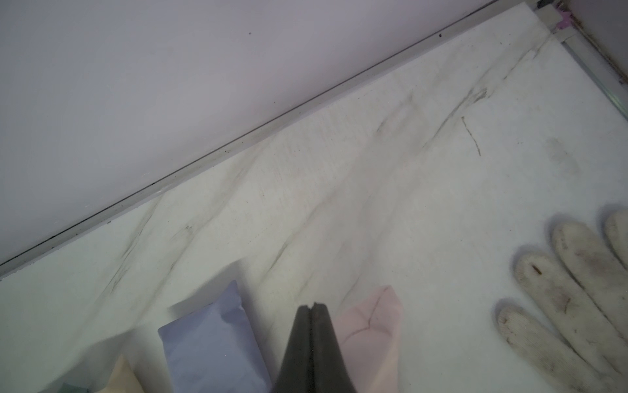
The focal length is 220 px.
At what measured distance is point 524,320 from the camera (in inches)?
6.40

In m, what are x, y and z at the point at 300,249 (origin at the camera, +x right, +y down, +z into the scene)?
(-0.009, 0.049, 0.212)

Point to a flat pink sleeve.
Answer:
(370, 326)

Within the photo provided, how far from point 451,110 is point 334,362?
22.5 centimetres

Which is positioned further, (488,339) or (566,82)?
(566,82)

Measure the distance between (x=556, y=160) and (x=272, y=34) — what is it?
0.256 metres

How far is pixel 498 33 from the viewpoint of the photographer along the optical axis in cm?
21.2

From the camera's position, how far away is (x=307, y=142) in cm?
23.1

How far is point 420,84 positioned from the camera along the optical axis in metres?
0.218

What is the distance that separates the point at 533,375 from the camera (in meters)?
0.158

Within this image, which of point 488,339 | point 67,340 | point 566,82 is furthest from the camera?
point 67,340

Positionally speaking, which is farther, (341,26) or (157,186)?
(157,186)

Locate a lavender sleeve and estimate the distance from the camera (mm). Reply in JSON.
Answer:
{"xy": [211, 336], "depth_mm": 186}

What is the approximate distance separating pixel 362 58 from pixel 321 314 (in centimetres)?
24.7

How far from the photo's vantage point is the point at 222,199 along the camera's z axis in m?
0.239

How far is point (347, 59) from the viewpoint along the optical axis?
0.236 m

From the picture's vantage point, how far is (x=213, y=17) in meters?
0.156

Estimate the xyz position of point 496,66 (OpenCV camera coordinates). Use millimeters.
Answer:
(176, -112, 207)

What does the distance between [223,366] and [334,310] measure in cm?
10.0
